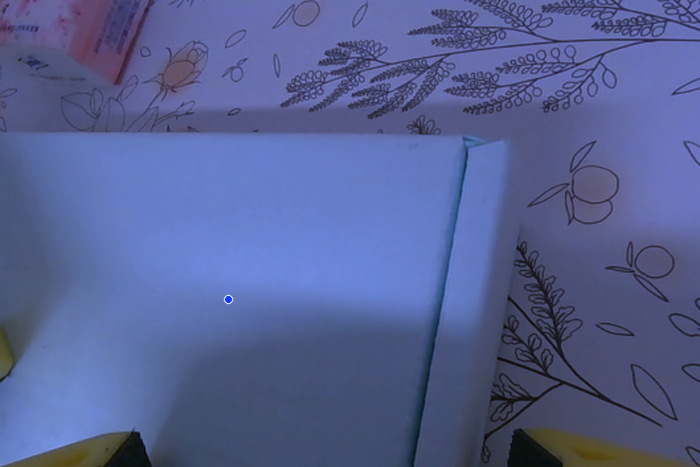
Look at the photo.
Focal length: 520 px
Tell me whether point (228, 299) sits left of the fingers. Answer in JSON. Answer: {"answer": true}
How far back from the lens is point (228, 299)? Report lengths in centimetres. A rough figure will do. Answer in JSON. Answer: {"answer_cm": 10}
